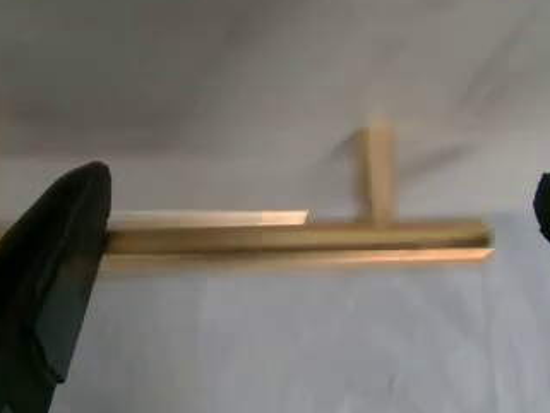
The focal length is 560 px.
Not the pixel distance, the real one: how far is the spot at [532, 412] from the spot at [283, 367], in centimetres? Estimated: 24.3 centimetres.
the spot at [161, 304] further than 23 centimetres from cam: yes
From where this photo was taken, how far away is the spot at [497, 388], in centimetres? Roughly 52.8 centimetres.
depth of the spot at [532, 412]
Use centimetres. Looks like 52.8 centimetres.
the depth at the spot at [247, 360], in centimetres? Around 50.7 centimetres.
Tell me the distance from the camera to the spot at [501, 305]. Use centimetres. About 54.2 centimetres.
